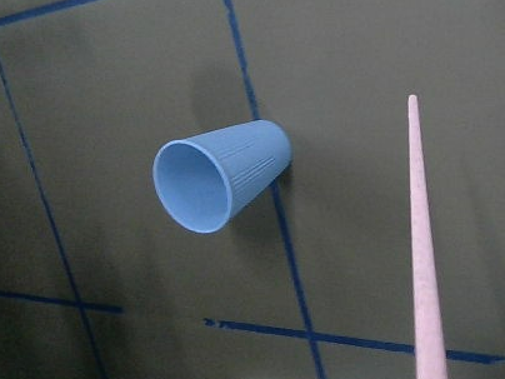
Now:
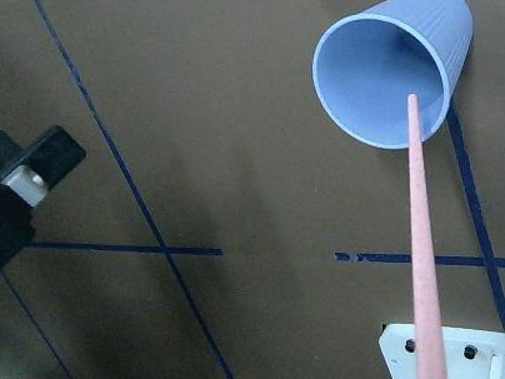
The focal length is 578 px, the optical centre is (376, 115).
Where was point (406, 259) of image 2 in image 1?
[254, 328]
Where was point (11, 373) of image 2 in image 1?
out of view
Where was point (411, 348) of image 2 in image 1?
out of view
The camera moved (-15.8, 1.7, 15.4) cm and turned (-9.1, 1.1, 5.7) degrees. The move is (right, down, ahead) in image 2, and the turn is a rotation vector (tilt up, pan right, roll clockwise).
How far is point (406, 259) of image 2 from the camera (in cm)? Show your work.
In image 1: (254, 328)
Lens distortion: small
Without the rotation = (254, 328) rotated by (9.1, -1.1, -5.7) degrees = (265, 240)
Shift in x = 265 - 406 = -141 px
Pixels from centre = 265 - 376 = -111 px
Depth = (focal length · move right - pixels from centre · move ahead) / shift = (578 · (-15.8) - (-111) · 15.4) / (-141) = (-9132.4 - (-1709.4)) / (-141) = -7423 / (-141) = 52.6 cm
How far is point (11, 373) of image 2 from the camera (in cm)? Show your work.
In image 1: out of view, so can't triangulate
Estimated depth ≈ 106.7 cm
